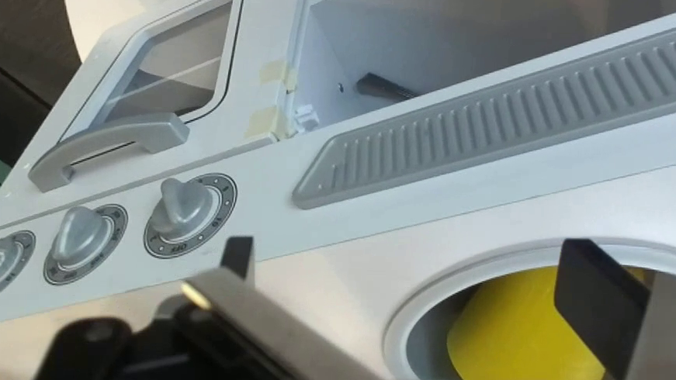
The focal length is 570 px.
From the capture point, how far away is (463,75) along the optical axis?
480 millimetres

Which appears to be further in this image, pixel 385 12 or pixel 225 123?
pixel 385 12

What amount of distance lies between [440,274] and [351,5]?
272 millimetres

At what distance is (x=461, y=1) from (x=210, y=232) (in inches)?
10.96

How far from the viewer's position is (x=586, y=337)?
151 mm

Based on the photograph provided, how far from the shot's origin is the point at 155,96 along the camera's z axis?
45.0 cm

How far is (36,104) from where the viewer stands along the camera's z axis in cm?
164.8

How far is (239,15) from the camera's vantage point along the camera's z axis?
0.458 meters

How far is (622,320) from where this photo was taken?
137 mm

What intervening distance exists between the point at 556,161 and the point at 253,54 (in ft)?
0.798

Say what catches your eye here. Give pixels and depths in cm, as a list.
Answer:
- sink (396,347): 28.4 cm

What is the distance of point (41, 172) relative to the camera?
377mm

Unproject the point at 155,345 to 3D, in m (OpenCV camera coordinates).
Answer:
(-0.035, 0.029, 0.106)

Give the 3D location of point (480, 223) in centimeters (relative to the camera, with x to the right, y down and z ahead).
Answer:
(5.3, 1.3, 21.8)

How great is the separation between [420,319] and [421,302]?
0.025 metres

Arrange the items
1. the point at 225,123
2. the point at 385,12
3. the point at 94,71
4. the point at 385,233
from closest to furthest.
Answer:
the point at 385,233
the point at 225,123
the point at 385,12
the point at 94,71

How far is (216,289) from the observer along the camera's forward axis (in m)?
0.116

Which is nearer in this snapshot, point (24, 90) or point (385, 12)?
point (385, 12)
